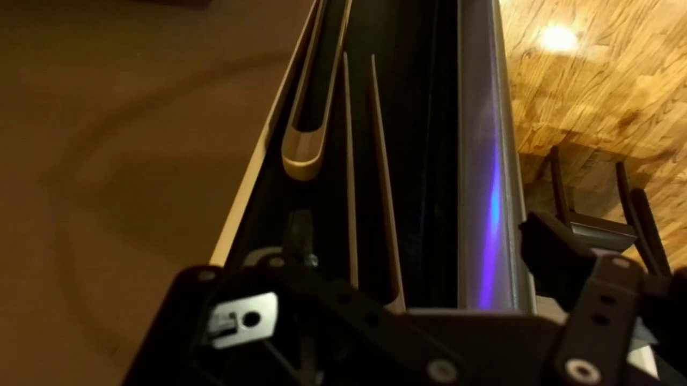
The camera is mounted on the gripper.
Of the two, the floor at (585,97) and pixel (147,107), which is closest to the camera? pixel (147,107)
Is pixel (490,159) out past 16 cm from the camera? yes
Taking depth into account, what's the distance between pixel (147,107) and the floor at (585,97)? about 203.6 cm
